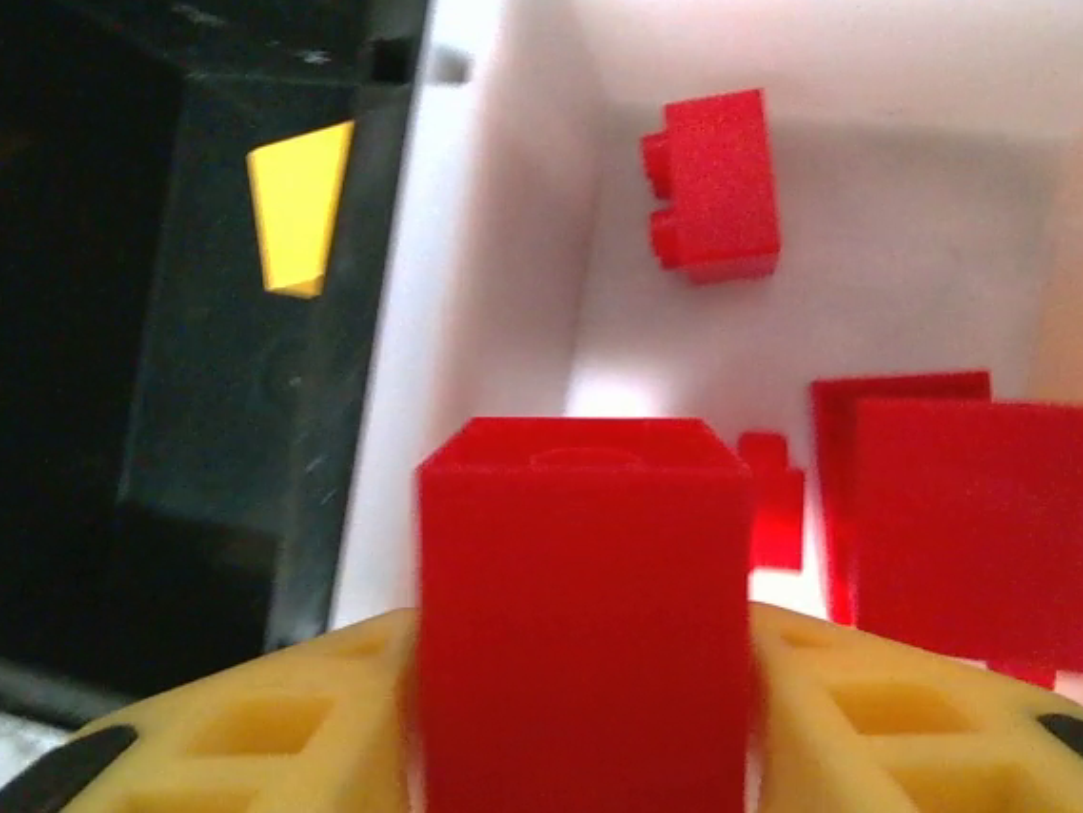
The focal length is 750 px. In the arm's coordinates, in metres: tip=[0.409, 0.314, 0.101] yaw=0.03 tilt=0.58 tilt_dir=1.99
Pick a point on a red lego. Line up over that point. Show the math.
Red lego: at (583, 604)
Spot straight below the gripper: (582, 638)
Error right in the image ≈ 0.006 m
Error up in the image ≈ 0.011 m
Image right, in the arm's axes = (cos(yaw), sin(yaw)) = (cos(0.03), sin(0.03)) = (1.000, 0.030)
Image up, in the arm's axes = (-sin(yaw), cos(yaw)) = (-0.030, 1.000)
Move = error right × image right + error up × image up = 0.006 × (1.000, 0.030) + 0.011 × (-0.030, 1.000) = (0.006, 0.011) m
Target = tip + move = (0.409, 0.314) + (0.006, 0.011) = (0.415, 0.325) m
Distance to move = √(0.006² + 0.011²) = 0.013 m
Already lined up (within 0.02 m)? 0.013 < 0.02, so yes
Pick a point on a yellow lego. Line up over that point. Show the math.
Yellow lego: at (301, 204)
Spot straight below the gripper: (582, 638)
Error right in the image ≈ -0.071 m
Error up in the image ≈ 0.076 m
Image right, in the arm's axes = (cos(yaw), sin(yaw)) = (cos(0.03), sin(0.03)) = (1.000, 0.030)
Image up, in the arm's axes = (-sin(yaw), cos(yaw)) = (-0.030, 1.000)
Move = error right × image right + error up × image up = -0.071 × (1.000, 0.030) + 0.076 × (-0.030, 1.000) = (-0.073, 0.074) m
Target = tip + move = (0.409, 0.314) + (-0.073, 0.074) = (0.336, 0.388) m
Distance to move = √((-0.073)² + 0.074²) = 0.104 m
Already lined up (within 0.02 m)? 0.104 ≥ 0.02, so no
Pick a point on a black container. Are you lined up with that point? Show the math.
Black container: at (149, 280)
Spot straight below the gripper: (582, 638)
Error right in the image ≈ -0.137 m
Error up in the image ≈ 0.069 m
Image right, in the arm's axes = (cos(yaw), sin(yaw)) = (cos(0.03), sin(0.03)) = (1.000, 0.030)
Image up, in the arm's axes = (-sin(yaw), cos(yaw)) = (-0.030, 1.000)
Move = error right × image right + error up × image up = -0.137 × (1.000, 0.030) + 0.069 × (-0.030, 1.000) = (-0.139, 0.065) m
Target = tip + move = (0.409, 0.314) + (-0.139, 0.065) = (0.270, 0.379) m
Distance to move = √((-0.139)² + 0.065²) = 0.153 m
Lined up (within 0.02 m)? 0.153 ≥ 0.02, so no
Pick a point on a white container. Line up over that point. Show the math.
White container: at (511, 242)
Spot straight below the gripper: (582, 638)
Error right in the image ≈ -0.015 m
Error up in the image ≈ 0.056 m
Image right, in the arm's axes = (cos(yaw), sin(yaw)) = (cos(0.03), sin(0.03)) = (1.000, 0.030)
Image up, in the arm's axes = (-sin(yaw), cos(yaw)) = (-0.030, 1.000)
Move = error right × image right + error up × image up = -0.015 × (1.000, 0.030) + 0.056 × (-0.030, 1.000) = (-0.017, 0.056) m
Target = tip + move = (0.409, 0.314) + (-0.017, 0.056) = (0.392, 0.370) m
Distance to move = √((-0.017)² + 0.056²) = 0.059 m
Already lined up (within 0.02 m)? 0.059 ≥ 0.02, so no
